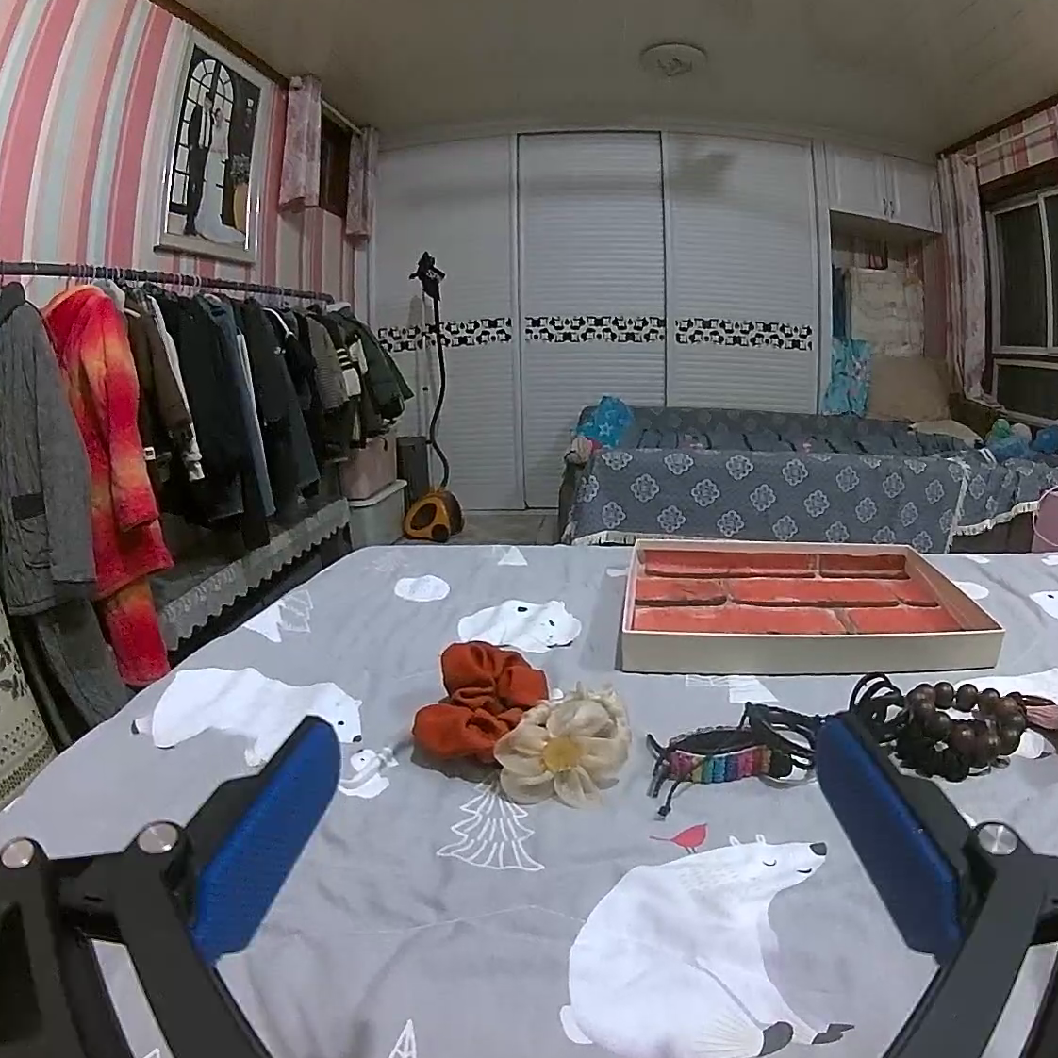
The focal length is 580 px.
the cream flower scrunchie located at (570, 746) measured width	7.2 centimetres
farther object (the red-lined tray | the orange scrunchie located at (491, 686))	the red-lined tray
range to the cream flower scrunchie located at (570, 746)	30.5 centimetres
